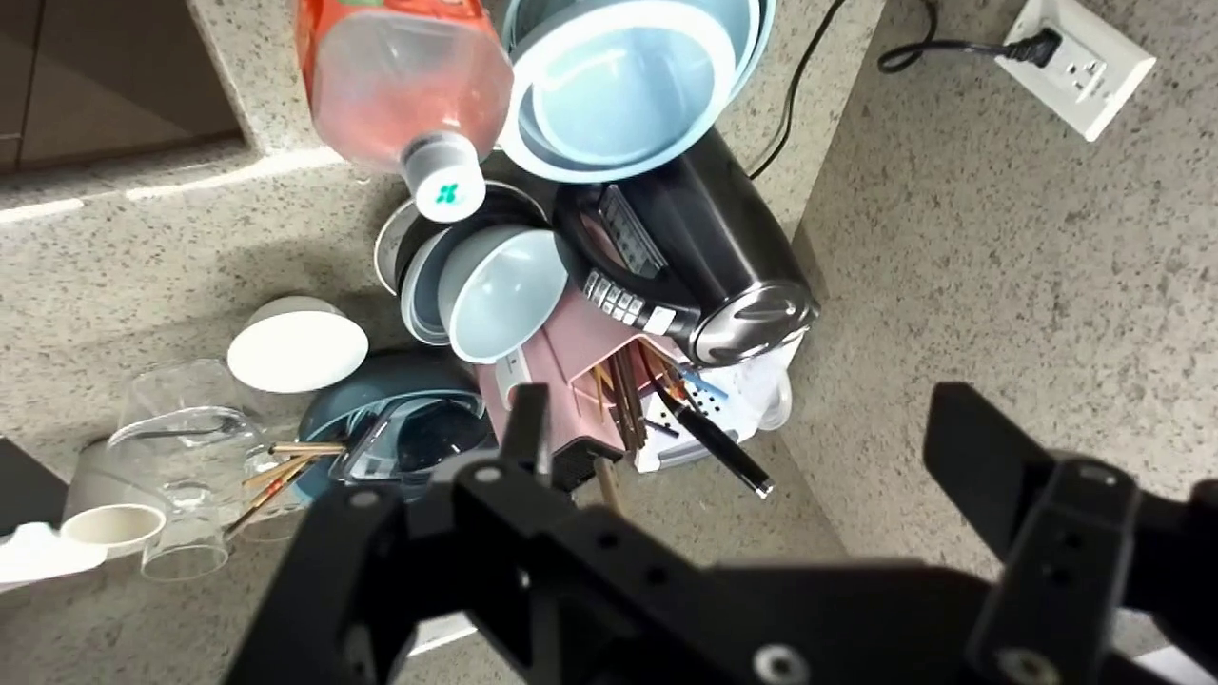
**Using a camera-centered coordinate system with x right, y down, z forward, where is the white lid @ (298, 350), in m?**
-0.314, 0.006, 0.695

